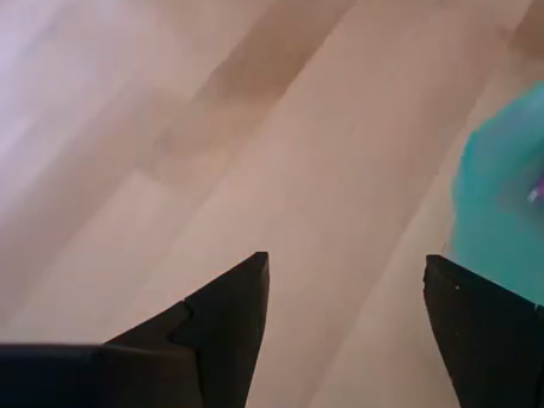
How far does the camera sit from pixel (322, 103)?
211 mm
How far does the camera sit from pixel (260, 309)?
94 mm
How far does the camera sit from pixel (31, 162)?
237 mm
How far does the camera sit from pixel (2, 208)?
227 mm
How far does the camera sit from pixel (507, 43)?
202 mm
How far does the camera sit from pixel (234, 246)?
187 mm
